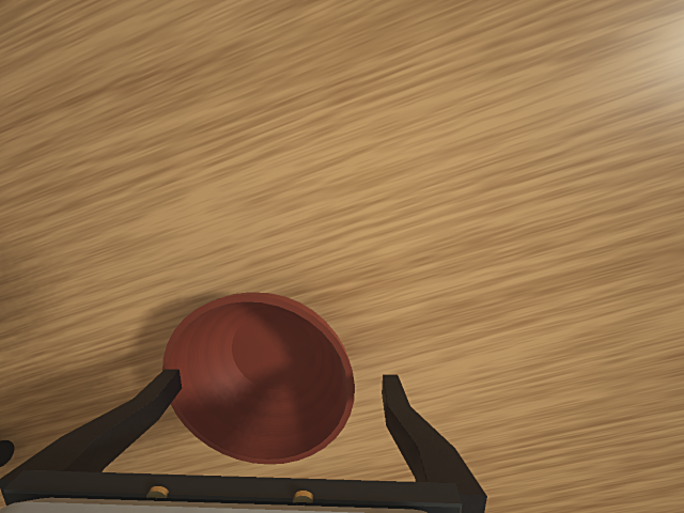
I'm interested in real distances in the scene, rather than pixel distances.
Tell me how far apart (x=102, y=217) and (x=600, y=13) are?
23.2cm

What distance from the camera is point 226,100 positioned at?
14.6cm

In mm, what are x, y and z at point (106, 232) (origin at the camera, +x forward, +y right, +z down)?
(166, -117, -12)

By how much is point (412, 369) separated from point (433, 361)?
0.46 inches

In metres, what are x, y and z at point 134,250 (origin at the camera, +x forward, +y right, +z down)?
(0.168, -0.105, -0.003)

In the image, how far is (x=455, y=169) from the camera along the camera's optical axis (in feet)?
0.481

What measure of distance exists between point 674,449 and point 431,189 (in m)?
0.191

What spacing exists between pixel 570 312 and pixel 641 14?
124 mm

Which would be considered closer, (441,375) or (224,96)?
(224,96)

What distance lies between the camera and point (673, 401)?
169 millimetres

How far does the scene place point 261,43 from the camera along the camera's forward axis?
0.139 metres

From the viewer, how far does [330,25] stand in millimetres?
135

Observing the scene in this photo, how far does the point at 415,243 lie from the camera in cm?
15.7

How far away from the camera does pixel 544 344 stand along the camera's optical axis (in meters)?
0.166

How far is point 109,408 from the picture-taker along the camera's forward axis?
0.195 meters

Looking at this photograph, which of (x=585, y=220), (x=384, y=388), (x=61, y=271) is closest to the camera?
(x=384, y=388)

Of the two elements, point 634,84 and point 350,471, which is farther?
point 350,471
